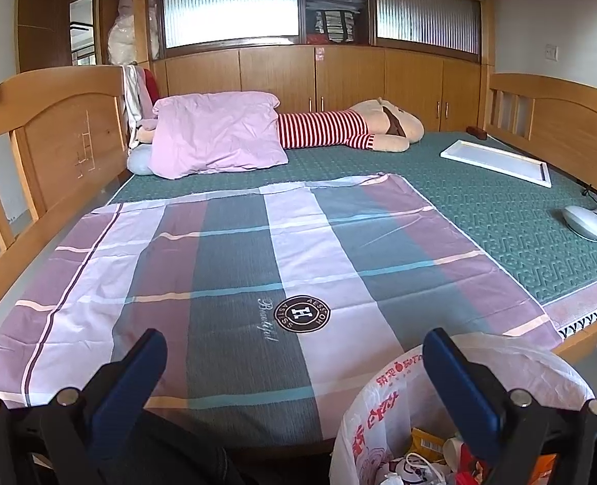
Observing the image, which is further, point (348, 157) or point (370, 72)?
point (370, 72)

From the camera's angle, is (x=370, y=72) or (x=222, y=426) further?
(x=370, y=72)

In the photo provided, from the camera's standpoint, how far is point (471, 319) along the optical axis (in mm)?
419

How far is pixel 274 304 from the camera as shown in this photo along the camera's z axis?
0.472 m

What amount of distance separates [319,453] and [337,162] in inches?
38.18

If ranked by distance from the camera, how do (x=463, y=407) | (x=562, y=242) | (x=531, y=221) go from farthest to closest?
(x=531, y=221), (x=562, y=242), (x=463, y=407)

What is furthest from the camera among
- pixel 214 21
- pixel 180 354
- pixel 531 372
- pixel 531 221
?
pixel 214 21

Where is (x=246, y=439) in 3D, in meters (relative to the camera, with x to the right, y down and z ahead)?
(-0.057, 0.220, 0.299)

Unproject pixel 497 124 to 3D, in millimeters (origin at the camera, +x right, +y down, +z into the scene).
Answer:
(1194, -704, 1521)

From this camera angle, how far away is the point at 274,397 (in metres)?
0.337

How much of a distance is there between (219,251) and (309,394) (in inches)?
13.81

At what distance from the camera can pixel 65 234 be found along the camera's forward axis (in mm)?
674

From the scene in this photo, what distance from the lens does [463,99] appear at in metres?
1.576

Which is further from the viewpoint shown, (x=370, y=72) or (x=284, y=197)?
(x=370, y=72)

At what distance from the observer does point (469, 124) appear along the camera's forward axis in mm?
1663

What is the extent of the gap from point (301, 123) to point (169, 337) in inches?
41.28

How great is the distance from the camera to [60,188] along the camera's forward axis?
65.8cm

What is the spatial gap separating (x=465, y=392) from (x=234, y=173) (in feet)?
3.333

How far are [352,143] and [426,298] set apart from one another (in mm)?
933

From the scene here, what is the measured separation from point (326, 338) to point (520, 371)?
256 mm

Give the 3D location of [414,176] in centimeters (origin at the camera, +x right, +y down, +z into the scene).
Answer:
(38.0, -21.7, 96.8)

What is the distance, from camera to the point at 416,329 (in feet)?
1.360

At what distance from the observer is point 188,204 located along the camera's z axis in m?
0.812
